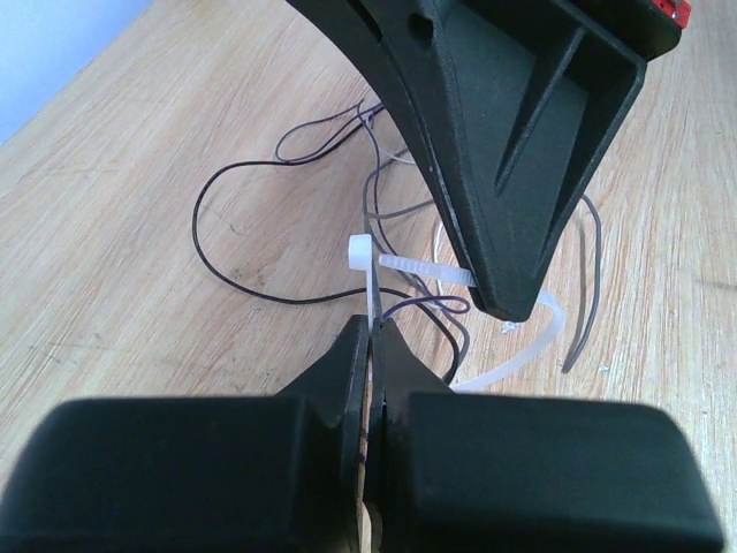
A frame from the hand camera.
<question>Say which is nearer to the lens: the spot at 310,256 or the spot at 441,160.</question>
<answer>The spot at 441,160</answer>
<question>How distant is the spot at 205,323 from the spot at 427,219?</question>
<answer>164 millimeters</answer>
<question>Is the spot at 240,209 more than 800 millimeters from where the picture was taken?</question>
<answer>No</answer>
